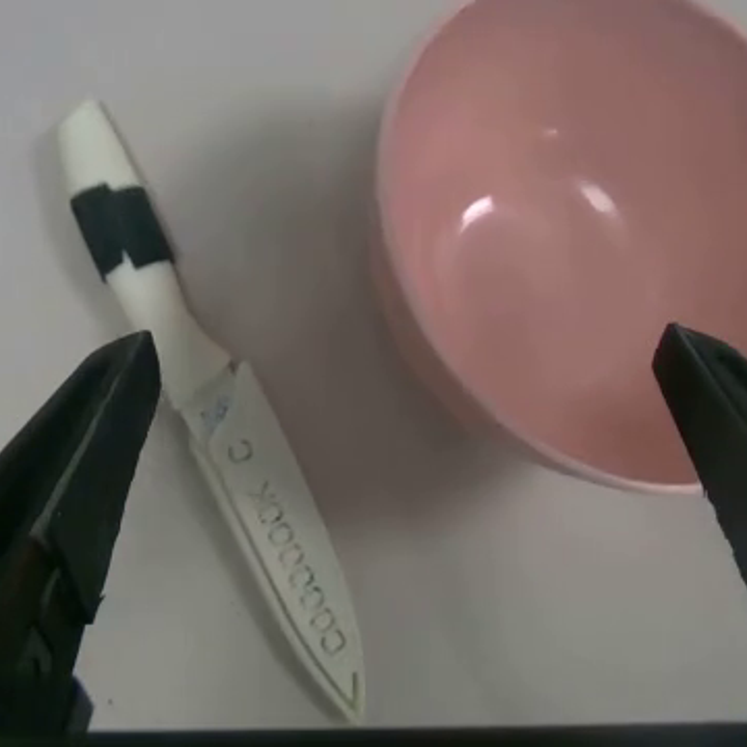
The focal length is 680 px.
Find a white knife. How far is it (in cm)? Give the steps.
Location: (212, 391)
Opposite edges: (71, 114), (363, 690)
Span in the image = √((363 − 71)² + (690 − 114)²) = 646 px
Actual span ≈ 20.4 cm
Depth = focal length × actual span ÷ span in the image = 680 × 20.4 ÷ 646 = 21.5 cm
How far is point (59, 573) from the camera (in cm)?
8.8
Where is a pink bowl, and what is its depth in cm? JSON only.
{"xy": [615, 196], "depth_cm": 24.8}
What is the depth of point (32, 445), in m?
0.094
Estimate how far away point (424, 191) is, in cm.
23.0
